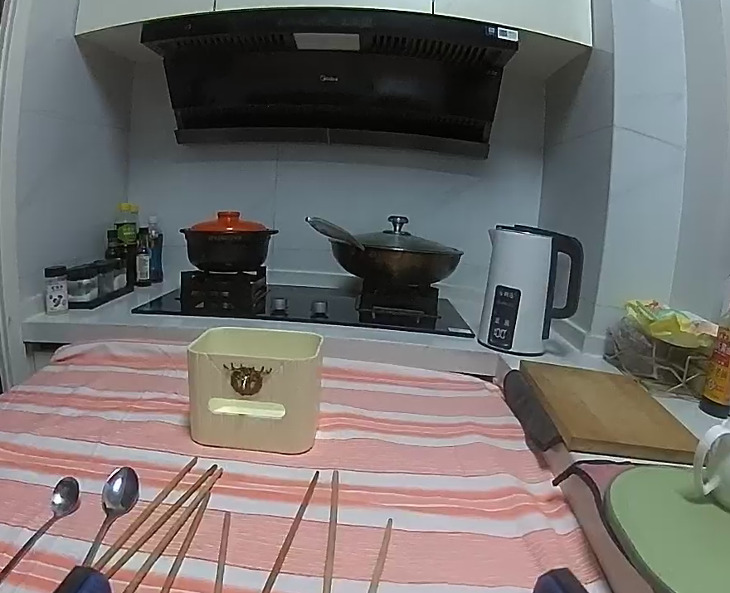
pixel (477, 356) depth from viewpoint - 948 mm
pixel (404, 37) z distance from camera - 1084 mm
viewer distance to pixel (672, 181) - 959 mm
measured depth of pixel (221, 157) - 1465 mm
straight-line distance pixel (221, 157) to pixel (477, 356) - 978 mm
